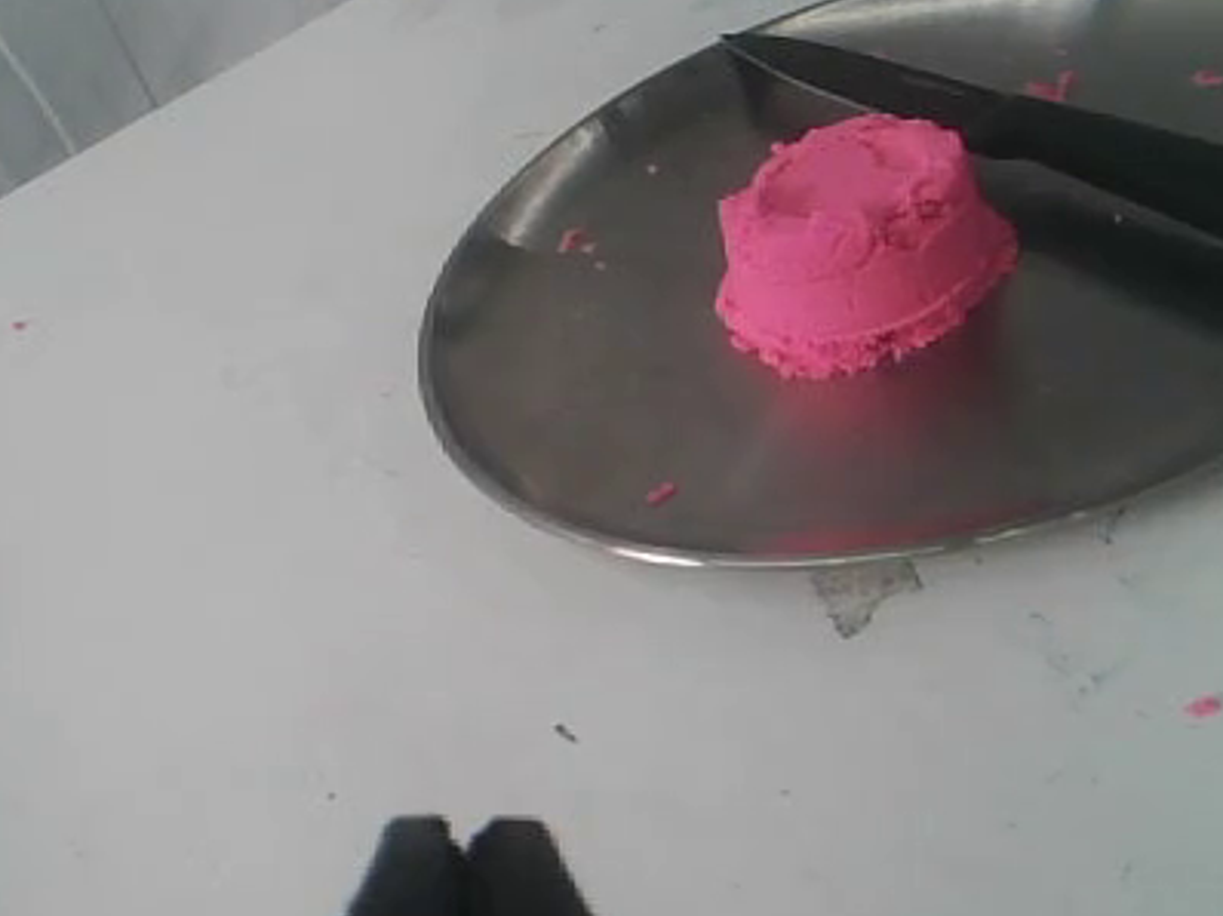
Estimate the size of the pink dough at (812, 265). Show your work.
Actual span ≈ 6.9 cm
Opposite edges: (719, 312), (974, 184)
Span in the image = √((974 - 719)² + (312 - 184)²) = 285 px
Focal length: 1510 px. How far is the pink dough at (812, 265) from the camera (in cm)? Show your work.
Distance = focal length × actual span / span in the image = 1510 × 6.9 / 285 = 36.6 cm
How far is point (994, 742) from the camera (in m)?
0.295
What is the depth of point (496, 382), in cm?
41.8
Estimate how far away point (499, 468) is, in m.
0.390
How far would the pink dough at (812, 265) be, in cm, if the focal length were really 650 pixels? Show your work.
Distance = focal length × actual span / span in the image = 650 × 6.9 / 285 = 15.7 cm
